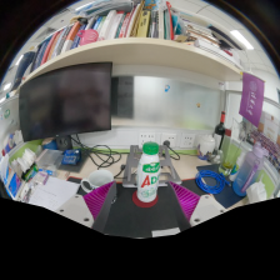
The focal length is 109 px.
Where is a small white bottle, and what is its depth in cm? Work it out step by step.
Position in the image: (149, 175)
Opposite edges: (136, 171), (159, 171)
Span in the image = 159 - 136 = 23 px
Real span ~ 5.9 cm
Distance = focal length * real span / span in the image = 109 * 5.9 / 23 = 28.0 cm
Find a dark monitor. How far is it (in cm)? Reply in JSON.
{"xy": [69, 100], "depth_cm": 38.0}
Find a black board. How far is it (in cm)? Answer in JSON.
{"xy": [144, 219], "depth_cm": 26.1}
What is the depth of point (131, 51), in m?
0.277
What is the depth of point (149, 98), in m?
0.527
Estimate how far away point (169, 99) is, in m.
0.531
